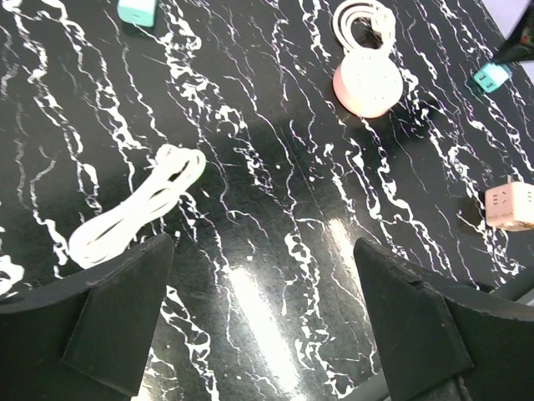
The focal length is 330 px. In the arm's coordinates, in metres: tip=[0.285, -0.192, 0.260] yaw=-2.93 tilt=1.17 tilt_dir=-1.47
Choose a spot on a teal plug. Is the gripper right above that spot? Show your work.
Teal plug: at (138, 14)
Where the gripper would land: (213, 277)
Error right in the picture ≈ -0.118 m
Error up in the picture ≈ 0.329 m
Picture right, in the arm's axes = (cos(yaw), sin(yaw)) = (cos(-2.93), sin(-2.93)) = (-0.978, -0.210)
Picture up, in the arm's axes = (-sin(yaw), cos(yaw)) = (0.210, -0.978)
Move = error right · picture right + error up · picture up = -0.118 · (-0.978, -0.210) + 0.329 · (0.210, -0.978) = (0.184, -0.297) m
Target = tip + move = (0.285, -0.192) + (0.184, -0.297) = (0.469, -0.489) m
Length of the move = √(0.184² + (-0.297)²) = 0.349 m
Lined up (within 0.02 m)? 0.349 ≥ 0.02, so no
